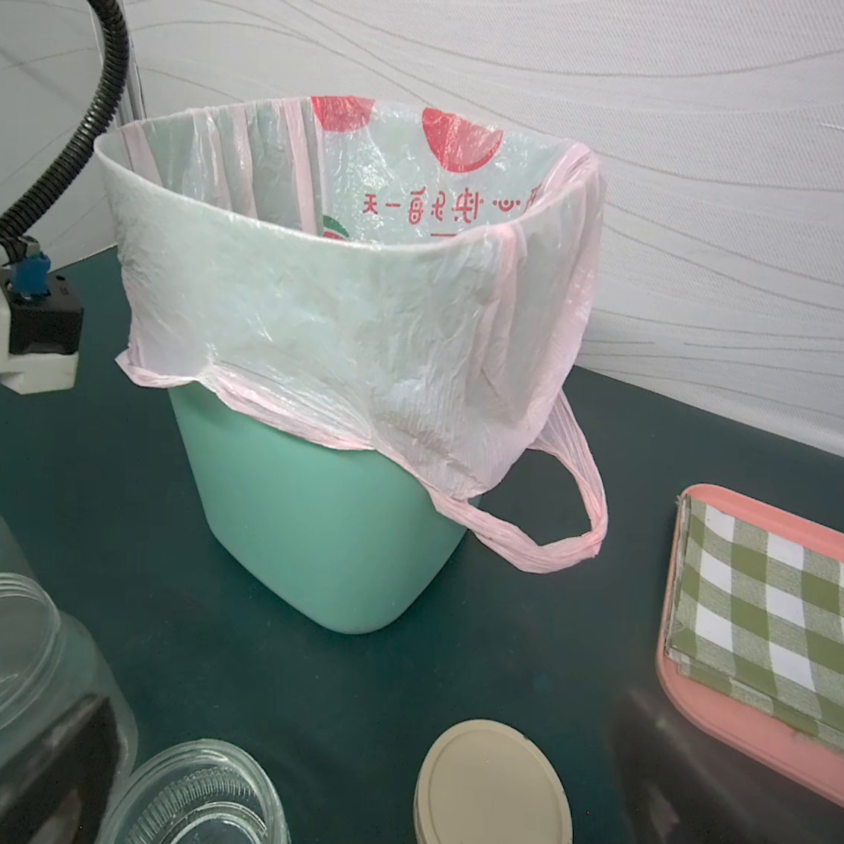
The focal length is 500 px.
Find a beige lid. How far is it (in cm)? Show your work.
Pixel: (491, 807)
Endpoints: (413, 807), (569, 807)
Apparent size = 569 − 413 = 156 px
Actual size ≈ 8.3 cm
Depth = focal length × actual size / apparent size = 500 × 8.3 / 156 = 26.6 cm
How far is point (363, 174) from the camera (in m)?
0.353
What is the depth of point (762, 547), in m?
0.414
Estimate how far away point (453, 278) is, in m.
0.174
